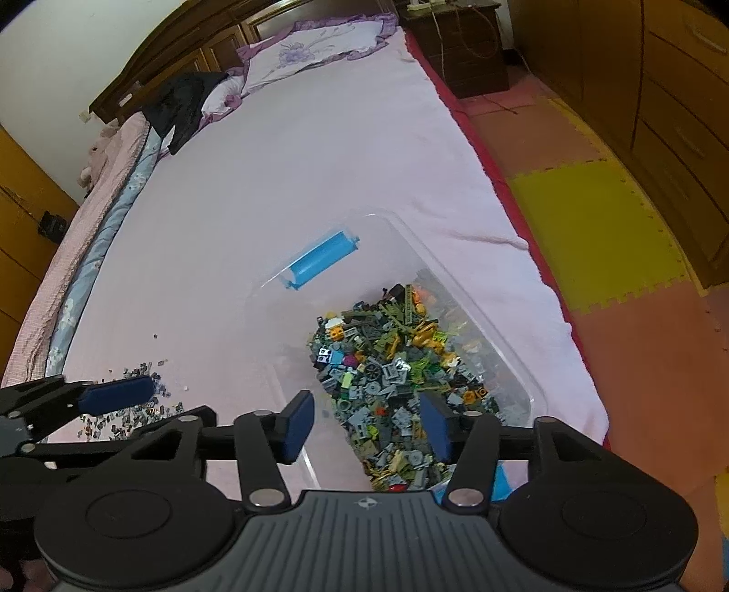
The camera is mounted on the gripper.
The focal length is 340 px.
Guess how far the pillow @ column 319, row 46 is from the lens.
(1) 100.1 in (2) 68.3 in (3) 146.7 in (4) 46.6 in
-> (4)
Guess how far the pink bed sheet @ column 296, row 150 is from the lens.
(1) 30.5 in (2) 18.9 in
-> (1)
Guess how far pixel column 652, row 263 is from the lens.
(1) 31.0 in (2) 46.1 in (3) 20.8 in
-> (1)
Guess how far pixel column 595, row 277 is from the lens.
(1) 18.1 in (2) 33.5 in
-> (2)
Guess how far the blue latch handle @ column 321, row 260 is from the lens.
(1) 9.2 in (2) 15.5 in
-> (2)
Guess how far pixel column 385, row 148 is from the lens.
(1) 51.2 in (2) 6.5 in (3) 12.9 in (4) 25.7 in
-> (4)
